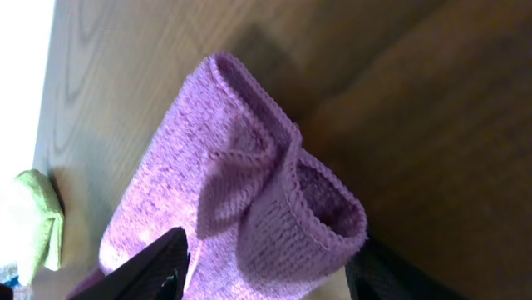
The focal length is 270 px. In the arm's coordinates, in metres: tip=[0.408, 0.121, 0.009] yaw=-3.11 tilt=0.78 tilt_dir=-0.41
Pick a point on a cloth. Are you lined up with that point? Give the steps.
Cloth: pixel (32, 207)
Where the gripper would land if lowered straight down: (262, 247)
Gap right in the picture: about -0.435 m
Gap up in the picture: about -0.086 m, ignoring height (the point only appears above the landing spot because of the viewpoint)
Picture right, in the arm's axes = (cos(yaw), sin(yaw)) = (cos(-3.11), sin(-3.11)) = (-1.000, -0.032)
Picture up, in the arm's axes = (-sin(yaw), cos(yaw)) = (0.032, -1.000)
Move = gap right * picture right + gap up * picture up = -0.435 * (-1.000, -0.032) + (-0.086) * (0.032, -1.000) = (0.432, 0.100) m
Goal = tip + move = (0.408, 0.121) + (0.432, 0.100) = (0.840, 0.221) m
Distance to move = sqrt(0.432^2 + 0.100^2) = 0.443 m
Lined up (within 0.02 m)? 0.443 >= 0.02, so no
